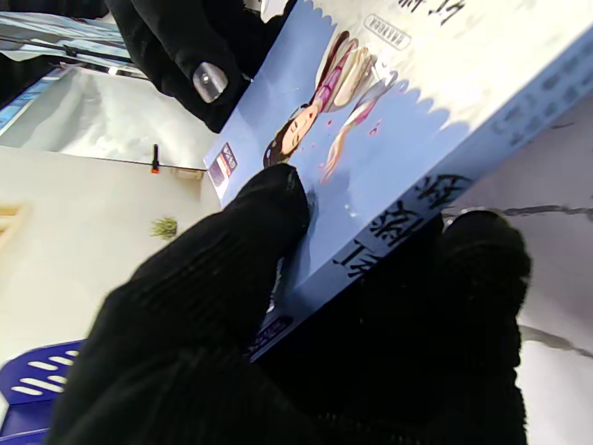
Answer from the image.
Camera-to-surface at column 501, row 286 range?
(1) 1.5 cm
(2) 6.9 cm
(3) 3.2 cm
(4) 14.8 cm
(2)
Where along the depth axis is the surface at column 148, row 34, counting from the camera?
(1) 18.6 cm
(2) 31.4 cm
(1)
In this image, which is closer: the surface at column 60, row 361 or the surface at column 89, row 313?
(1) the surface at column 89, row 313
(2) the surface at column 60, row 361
(2)
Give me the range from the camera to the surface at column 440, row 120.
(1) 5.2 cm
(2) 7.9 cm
(2)
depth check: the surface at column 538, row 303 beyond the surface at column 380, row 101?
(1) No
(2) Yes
(2)
